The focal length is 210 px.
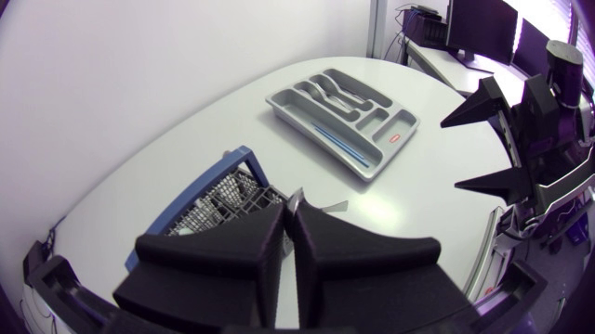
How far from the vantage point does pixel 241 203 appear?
29.2 cm

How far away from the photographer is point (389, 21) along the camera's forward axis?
1.12 m

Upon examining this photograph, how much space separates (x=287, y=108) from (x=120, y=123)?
527mm

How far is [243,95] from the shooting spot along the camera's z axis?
2.307 feet

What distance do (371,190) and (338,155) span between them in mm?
104

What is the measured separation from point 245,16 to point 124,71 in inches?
16.78

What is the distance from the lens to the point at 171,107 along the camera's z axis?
23.44 inches

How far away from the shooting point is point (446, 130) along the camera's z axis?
51.8cm

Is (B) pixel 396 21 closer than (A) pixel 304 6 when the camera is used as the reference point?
No

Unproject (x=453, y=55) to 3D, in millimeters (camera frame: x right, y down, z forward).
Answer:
(1044, -613, 930)

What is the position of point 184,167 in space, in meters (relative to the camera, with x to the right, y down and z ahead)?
(-0.274, 0.042, 0.507)

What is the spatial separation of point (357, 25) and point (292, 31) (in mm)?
515

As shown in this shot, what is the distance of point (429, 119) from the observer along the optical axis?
0.56 m

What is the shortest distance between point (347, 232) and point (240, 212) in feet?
0.81

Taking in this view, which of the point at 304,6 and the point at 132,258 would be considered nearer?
the point at 132,258

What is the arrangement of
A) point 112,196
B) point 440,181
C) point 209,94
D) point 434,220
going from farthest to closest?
point 209,94
point 112,196
point 440,181
point 434,220

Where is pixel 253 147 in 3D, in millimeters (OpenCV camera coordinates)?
(-90, -9, 530)

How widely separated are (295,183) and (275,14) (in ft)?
2.03

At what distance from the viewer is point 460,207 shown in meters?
0.35

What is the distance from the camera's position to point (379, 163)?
16.69 inches

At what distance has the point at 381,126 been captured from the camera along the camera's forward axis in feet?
1.60

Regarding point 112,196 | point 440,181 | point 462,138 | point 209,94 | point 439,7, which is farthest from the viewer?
point 439,7

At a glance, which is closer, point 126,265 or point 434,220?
point 126,265
